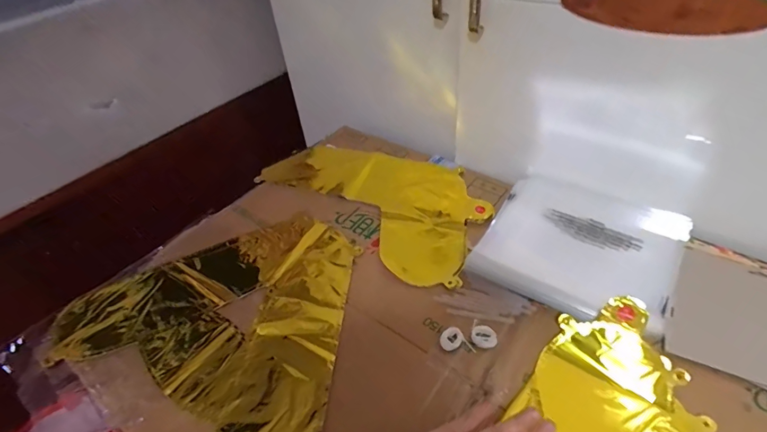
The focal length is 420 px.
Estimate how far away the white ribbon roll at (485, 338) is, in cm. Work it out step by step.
Endpoints: (470, 336), (497, 336)
Real size ≈ 3.0 cm
Size in the image = 497 - 470 = 27 px
Distance = focal length × real size / size in the image = 420 × 3.0 / 27 = 46.7 cm
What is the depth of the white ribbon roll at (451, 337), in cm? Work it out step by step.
Endpoints: (451, 326), (451, 351)
Real size ≈ 2.8 cm
Size in the image = 351 - 326 = 25 px
Distance = focal length × real size / size in the image = 420 × 2.8 / 25 = 47.0 cm
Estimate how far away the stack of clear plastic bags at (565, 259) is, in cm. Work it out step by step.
Endpoints: (483, 235), (675, 287)
Real size ≈ 25.7 cm
Size in the image = √((675 - 483)² + (287 - 235)²) = 199 px
Distance = focal length × real size / size in the image = 420 × 25.7 / 199 = 54.2 cm
